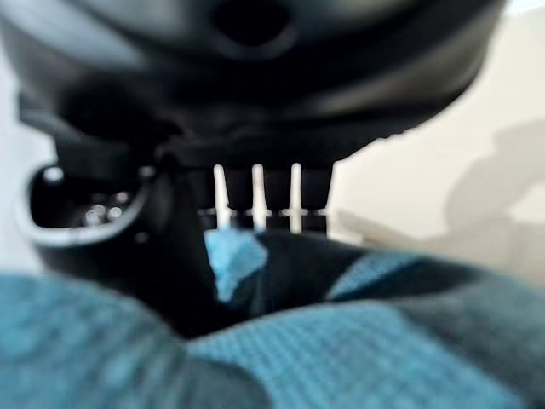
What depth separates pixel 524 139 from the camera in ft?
0.662

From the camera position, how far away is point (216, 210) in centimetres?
14.9

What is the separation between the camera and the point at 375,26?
0.140ft

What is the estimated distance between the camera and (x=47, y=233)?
0.062 m

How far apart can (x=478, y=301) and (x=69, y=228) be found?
0.105m

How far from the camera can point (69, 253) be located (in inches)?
2.42

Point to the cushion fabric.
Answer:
(341, 359)

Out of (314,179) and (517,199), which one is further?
(517,199)

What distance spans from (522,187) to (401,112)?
0.718ft

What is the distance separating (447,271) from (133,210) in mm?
93

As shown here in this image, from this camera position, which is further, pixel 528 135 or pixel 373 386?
pixel 528 135

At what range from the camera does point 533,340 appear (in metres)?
0.055

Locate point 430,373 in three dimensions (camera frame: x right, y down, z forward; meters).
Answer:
(0.032, 0.032, 0.052)

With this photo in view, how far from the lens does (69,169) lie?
0.214 feet

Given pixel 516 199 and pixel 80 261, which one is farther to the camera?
pixel 516 199

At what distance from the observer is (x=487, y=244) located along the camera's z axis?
0.219 meters

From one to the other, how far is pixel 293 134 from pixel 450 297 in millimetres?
60

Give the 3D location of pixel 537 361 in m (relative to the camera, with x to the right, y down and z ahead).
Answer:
(0.054, 0.030, 0.051)
